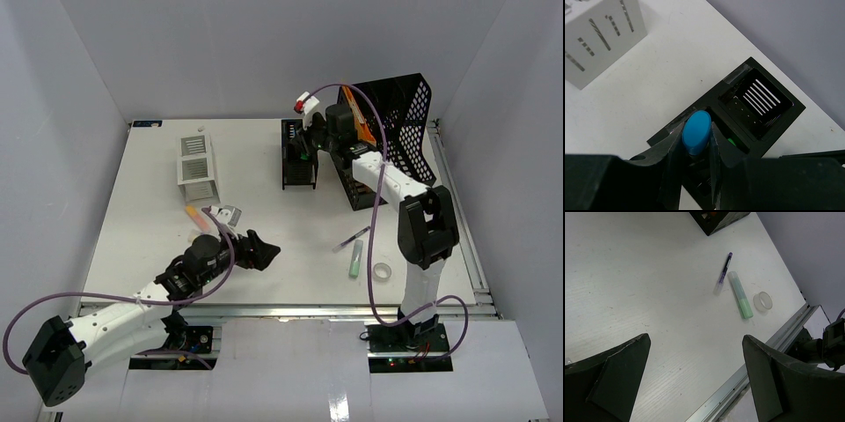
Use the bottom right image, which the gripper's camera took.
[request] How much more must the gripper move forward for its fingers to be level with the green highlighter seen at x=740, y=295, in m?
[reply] 0.210 m
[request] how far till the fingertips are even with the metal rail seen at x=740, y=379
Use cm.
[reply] 4.1 cm
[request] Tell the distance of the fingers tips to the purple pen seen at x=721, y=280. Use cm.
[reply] 26.1 cm
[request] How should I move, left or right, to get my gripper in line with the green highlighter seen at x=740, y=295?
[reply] Right
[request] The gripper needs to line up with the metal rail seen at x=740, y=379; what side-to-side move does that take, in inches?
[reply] 3.2 in to the right
